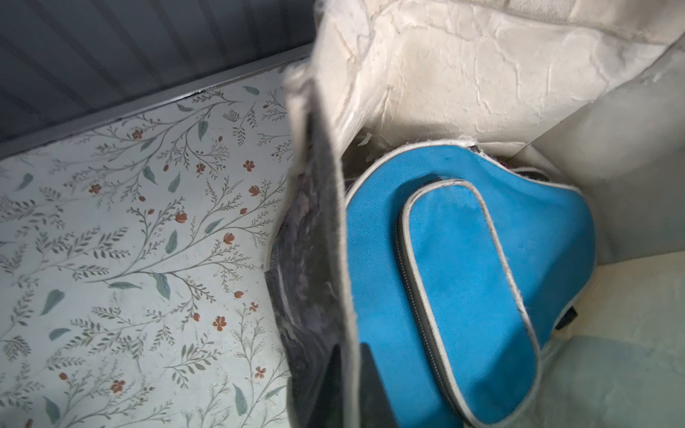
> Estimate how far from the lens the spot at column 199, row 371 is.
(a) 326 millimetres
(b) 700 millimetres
(a) 326 millimetres
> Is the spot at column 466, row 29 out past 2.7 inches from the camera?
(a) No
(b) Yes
(b) Yes
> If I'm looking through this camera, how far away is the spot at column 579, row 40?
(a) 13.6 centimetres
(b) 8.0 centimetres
(a) 13.6 centimetres
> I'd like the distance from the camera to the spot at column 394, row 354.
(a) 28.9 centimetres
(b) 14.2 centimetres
(b) 14.2 centimetres
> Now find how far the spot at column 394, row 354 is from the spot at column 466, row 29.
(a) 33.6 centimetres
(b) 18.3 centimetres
(b) 18.3 centimetres
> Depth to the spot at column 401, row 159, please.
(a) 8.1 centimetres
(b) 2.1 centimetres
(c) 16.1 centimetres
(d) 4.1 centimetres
(c) 16.1 centimetres
